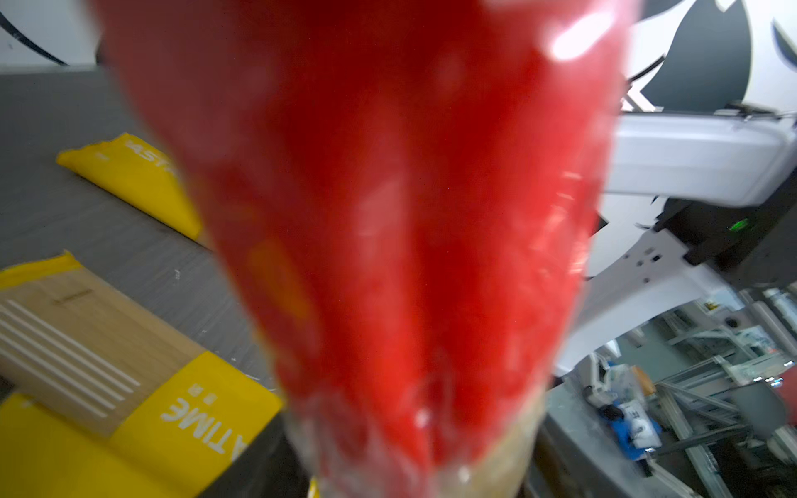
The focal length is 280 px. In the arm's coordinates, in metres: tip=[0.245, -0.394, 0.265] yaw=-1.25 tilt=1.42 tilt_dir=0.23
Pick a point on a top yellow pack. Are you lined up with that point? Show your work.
Top yellow pack: pixel (123, 164)
Going straight down, the gripper lands: below the picture
Offset right in the picture ≈ -0.259 m
Offset up in the picture ≈ 0.267 m
Picture right, in the arm's axes = (cos(yaw), sin(yaw)) = (cos(-1.25), sin(-1.25)) = (0.315, -0.949)
Picture up, in the arm's axes = (-sin(yaw), cos(yaw)) = (0.949, 0.315)
Move = offset right × picture right + offset up × picture up = -0.259 × (0.315, -0.949) + 0.267 × (0.949, 0.315) = (0.172, 0.330) m
New position = tip + move = (0.245, -0.394) + (0.172, 0.330) = (0.417, -0.064) m
Distance to move = √(0.172² + 0.330²) = 0.372 m
Lined up (within 0.02 m)? 0.372 ≥ 0.02, so no
